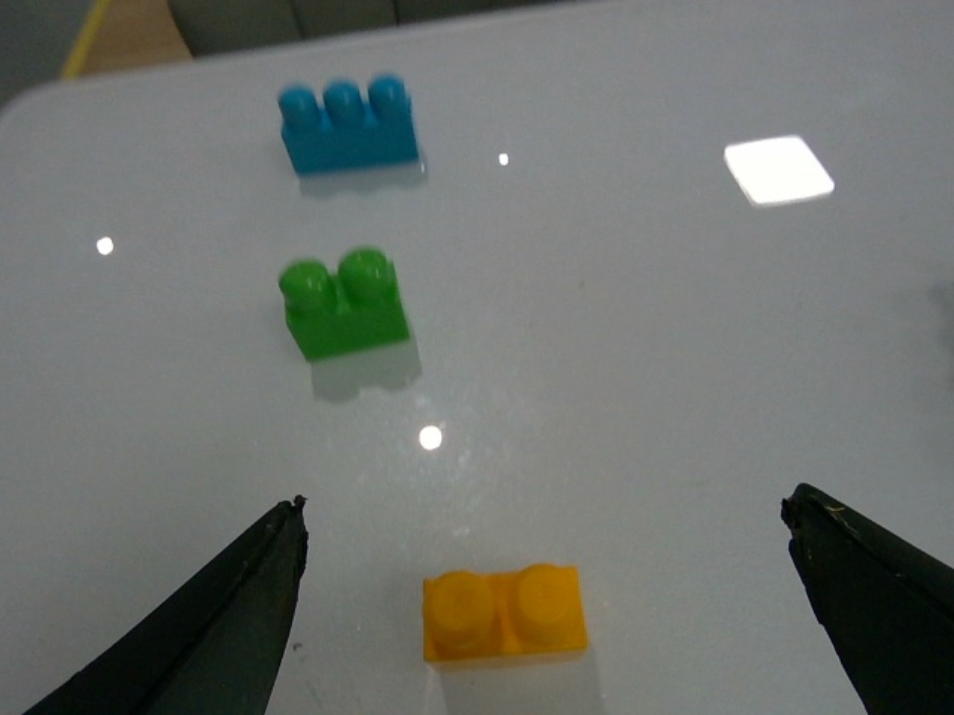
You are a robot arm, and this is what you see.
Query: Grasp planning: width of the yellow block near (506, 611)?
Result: roughly 1.2 inches
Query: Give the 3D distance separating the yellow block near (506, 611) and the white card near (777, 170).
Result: roughly 14.6 inches
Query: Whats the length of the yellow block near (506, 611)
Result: roughly 2.3 inches
